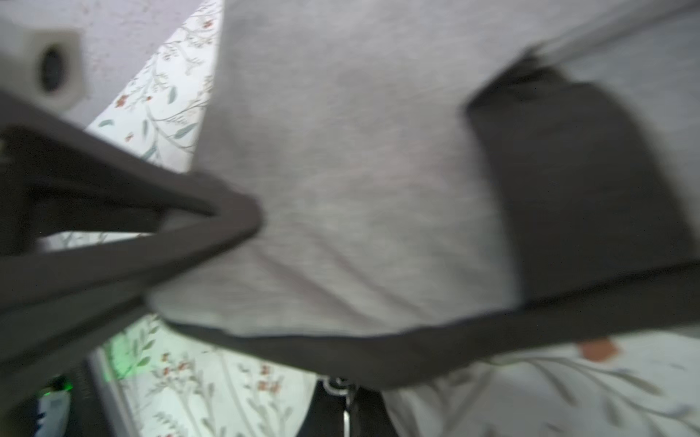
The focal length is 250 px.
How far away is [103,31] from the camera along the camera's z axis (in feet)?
0.956

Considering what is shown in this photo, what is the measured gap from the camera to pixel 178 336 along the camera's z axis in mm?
136

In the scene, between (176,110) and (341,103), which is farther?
(176,110)

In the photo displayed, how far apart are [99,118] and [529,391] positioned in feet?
1.373

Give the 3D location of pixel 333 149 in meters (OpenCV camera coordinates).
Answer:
(-0.005, -0.023, 0.091)

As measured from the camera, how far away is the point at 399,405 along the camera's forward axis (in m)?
0.093

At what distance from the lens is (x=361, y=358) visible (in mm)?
83

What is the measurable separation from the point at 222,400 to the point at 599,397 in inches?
5.77

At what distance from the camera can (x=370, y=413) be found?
6.1 centimetres

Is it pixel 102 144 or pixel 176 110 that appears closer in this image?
pixel 102 144

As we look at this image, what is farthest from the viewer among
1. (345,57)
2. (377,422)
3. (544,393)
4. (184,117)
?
(184,117)

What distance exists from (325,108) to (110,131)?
283 mm

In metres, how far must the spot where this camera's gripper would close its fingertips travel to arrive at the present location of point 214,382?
0.074

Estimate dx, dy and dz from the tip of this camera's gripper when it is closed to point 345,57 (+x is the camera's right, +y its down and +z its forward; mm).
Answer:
(-1, -116, 12)

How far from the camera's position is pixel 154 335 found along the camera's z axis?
0.463 ft

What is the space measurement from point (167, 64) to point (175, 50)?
0.063 ft

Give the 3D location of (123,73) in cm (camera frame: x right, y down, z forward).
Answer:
(-28.9, -17.1, 31.5)

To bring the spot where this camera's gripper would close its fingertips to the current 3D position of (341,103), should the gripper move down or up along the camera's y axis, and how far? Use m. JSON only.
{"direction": "up", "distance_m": 0.093}

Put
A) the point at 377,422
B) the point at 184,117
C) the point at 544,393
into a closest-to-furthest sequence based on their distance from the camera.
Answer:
the point at 377,422
the point at 544,393
the point at 184,117

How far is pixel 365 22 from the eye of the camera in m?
0.107

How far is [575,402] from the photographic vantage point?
79 millimetres

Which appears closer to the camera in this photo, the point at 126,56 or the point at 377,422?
the point at 377,422

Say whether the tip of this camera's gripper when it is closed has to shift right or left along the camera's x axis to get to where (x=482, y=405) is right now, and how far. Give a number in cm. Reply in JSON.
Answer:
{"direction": "right", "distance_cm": 4.7}

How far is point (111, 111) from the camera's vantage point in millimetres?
268

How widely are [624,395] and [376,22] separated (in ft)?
0.499

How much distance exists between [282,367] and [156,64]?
33.2 centimetres

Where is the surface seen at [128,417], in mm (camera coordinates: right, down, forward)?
(-114, 98, 127)
